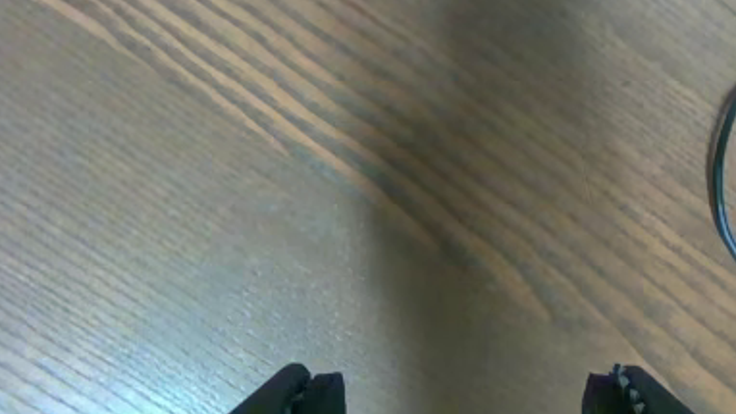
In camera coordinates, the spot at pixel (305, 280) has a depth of 26.8 centimeters.
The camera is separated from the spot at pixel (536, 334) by 27.4 centimeters.
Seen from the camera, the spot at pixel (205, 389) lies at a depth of 25.9 centimeters.
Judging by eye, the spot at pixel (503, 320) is 27.4 centimeters from the camera.
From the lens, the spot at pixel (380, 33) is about 28.6 centimeters away.
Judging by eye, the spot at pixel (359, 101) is 28.1 centimeters from the camera.
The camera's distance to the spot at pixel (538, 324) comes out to 27.5 centimeters.
